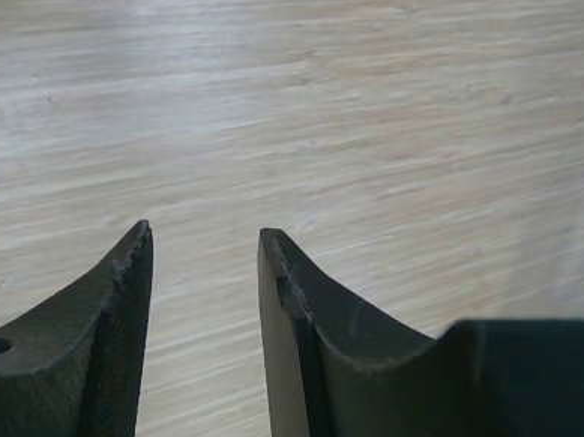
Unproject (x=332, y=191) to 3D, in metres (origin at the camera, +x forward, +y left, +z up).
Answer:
(0.315, -0.021, 0.015)

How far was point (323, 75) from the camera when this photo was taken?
0.889ft

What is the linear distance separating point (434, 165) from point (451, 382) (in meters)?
0.315

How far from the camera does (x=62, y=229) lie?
0.244 m

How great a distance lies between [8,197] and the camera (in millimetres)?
223

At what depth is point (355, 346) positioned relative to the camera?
0.078m

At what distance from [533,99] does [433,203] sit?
85mm

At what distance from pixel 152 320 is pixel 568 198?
308 mm

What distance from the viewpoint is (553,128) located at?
15.15 inches

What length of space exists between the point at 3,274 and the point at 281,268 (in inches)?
6.87

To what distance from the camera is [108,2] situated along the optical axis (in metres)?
0.203

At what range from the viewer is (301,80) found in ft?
0.872

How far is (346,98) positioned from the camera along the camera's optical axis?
0.936ft

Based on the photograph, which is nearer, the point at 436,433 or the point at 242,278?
the point at 436,433

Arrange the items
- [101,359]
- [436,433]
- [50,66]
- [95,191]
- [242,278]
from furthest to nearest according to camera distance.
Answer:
[242,278], [95,191], [50,66], [101,359], [436,433]

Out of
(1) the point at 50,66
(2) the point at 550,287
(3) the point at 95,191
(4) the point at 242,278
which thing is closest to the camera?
(1) the point at 50,66

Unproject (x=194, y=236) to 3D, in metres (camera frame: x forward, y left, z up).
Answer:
(0.283, 0.047, -0.009)

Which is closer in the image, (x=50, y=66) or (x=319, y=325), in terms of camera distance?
(x=319, y=325)

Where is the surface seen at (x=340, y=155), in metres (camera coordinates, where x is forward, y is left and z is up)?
(0.304, -0.024, 0.032)

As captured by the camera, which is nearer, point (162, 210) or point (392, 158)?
point (162, 210)

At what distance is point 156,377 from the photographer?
324 millimetres

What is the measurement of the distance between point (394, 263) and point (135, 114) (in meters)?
0.203

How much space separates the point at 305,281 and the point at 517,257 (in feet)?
1.233
